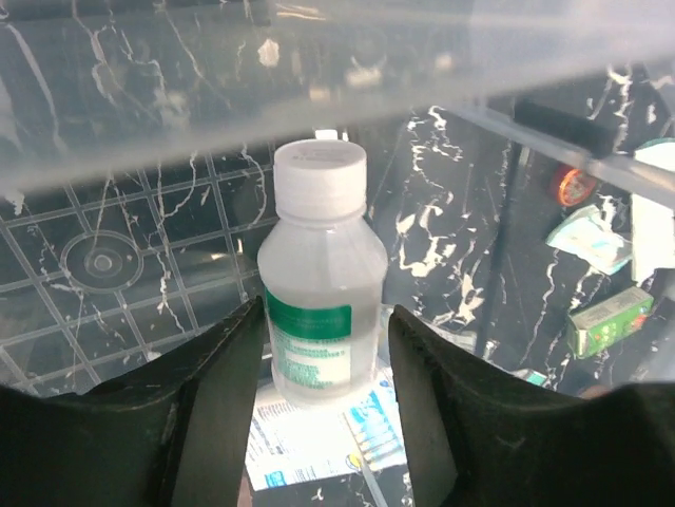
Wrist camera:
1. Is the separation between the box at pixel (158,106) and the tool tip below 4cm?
No
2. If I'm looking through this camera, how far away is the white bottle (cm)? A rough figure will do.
13cm
